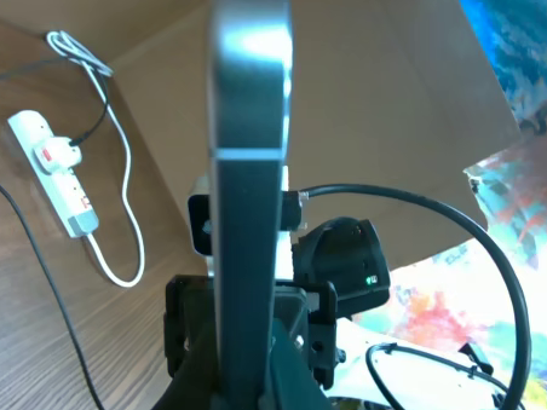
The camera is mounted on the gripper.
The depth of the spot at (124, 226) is seven hundred seventeen millimetres.
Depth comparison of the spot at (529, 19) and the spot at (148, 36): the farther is the spot at (529, 19).
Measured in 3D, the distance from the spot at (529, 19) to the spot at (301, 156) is one thousand nine hundred seventeen millimetres.
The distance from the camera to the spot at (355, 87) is eight hundred eighty-five millimetres.
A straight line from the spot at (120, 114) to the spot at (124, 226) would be three hundred twenty-seven millimetres long.
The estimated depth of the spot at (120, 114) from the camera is nine hundred three millimetres.
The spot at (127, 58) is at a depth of nine hundred forty-two millimetres.
